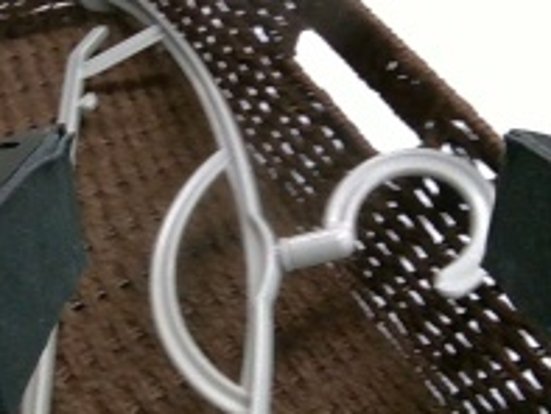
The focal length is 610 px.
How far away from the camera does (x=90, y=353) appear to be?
25.0 cm

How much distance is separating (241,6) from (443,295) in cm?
17.4

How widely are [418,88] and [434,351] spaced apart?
0.121m

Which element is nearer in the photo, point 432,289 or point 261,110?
point 432,289

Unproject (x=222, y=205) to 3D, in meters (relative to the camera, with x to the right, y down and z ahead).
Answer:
(-0.028, -0.001, 0.313)

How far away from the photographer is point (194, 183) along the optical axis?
300 mm

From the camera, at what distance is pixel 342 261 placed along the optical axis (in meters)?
0.307

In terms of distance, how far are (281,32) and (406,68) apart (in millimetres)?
77

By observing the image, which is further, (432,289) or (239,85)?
(239,85)

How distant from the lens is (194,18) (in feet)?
1.141

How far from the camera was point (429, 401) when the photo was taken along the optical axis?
0.282 meters

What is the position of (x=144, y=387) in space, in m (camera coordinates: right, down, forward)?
(-0.055, 0.075, 0.248)

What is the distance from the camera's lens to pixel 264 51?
1.012 feet

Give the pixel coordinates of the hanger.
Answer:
[255,309]

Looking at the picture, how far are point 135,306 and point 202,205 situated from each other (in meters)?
0.067

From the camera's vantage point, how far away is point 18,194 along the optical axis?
8.6cm

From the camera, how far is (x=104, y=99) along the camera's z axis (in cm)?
33.4

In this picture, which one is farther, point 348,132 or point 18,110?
point 18,110
